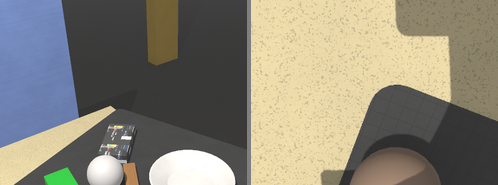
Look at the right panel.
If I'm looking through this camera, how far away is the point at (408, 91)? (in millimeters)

181 mm

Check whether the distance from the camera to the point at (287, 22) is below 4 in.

Nope

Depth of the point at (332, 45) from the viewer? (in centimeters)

18.0 cm

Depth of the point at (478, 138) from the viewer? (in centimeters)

18.3 cm

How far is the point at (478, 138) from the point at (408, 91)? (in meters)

0.051 m

